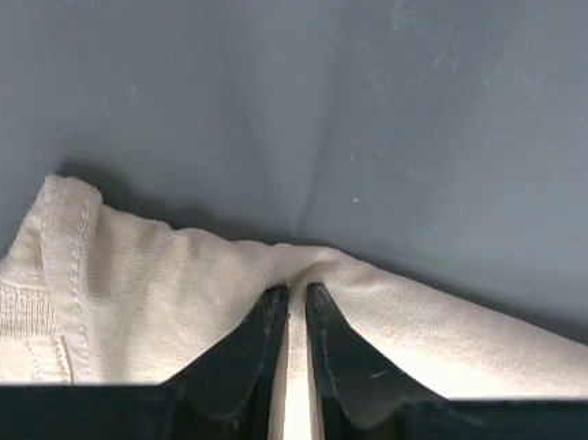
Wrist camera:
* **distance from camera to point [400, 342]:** 6.1 inches
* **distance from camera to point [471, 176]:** 5.2 inches
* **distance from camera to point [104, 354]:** 5.8 inches
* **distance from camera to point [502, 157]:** 5.1 inches
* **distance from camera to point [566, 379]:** 6.5 inches
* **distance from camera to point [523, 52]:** 4.5 inches
